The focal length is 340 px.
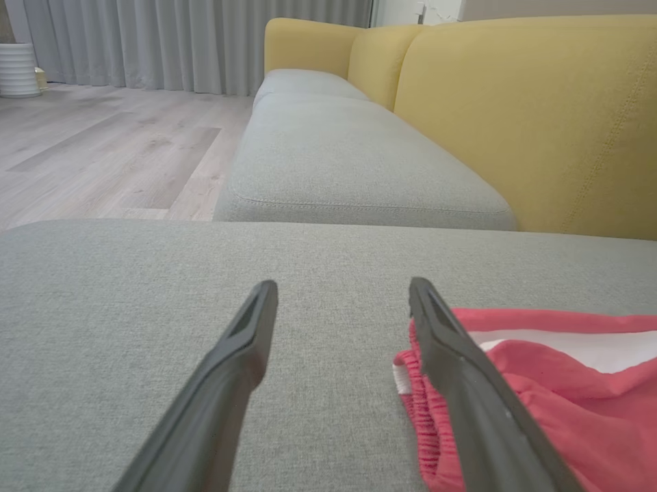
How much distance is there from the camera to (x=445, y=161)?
0.763 m

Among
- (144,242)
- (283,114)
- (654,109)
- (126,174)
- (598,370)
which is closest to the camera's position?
(598,370)

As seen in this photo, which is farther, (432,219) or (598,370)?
(432,219)

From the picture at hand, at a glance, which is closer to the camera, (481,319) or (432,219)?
(481,319)

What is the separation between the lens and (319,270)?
12.03 inches

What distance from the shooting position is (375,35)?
1.869 metres

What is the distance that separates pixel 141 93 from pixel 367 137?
3090 mm

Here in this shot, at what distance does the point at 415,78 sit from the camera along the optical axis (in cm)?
126.7

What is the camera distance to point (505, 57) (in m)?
0.762

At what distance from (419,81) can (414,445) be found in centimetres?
131.7

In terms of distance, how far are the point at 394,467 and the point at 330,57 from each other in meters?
2.808

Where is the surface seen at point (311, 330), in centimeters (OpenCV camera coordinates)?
(-1.2, 6.1, 23.9)

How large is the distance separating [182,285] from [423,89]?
3.894ft

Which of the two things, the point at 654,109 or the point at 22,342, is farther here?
the point at 654,109

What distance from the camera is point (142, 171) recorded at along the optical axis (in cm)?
148.6

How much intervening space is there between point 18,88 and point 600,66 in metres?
3.572

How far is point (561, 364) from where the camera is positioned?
7.41 inches

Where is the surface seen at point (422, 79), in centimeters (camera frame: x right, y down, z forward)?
(33.8, -59.9, 120.2)

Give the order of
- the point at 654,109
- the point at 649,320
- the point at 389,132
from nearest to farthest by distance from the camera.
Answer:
the point at 649,320, the point at 654,109, the point at 389,132

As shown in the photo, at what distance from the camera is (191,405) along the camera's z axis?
0.062 m

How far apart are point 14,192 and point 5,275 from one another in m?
1.295

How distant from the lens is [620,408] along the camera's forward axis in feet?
0.595

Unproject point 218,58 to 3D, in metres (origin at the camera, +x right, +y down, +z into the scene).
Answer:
(-1.054, -1.810, 3.287)
